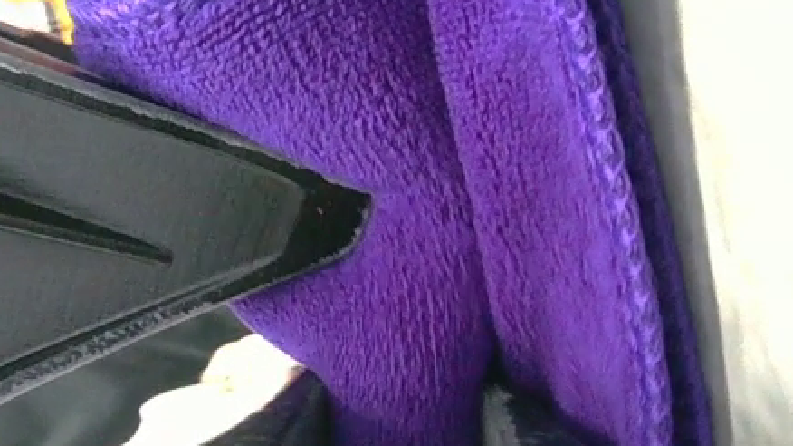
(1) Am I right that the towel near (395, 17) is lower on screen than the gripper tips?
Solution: no
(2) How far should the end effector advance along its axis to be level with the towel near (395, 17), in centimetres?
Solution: about 1.9 centimetres
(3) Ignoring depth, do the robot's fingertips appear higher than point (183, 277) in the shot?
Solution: no
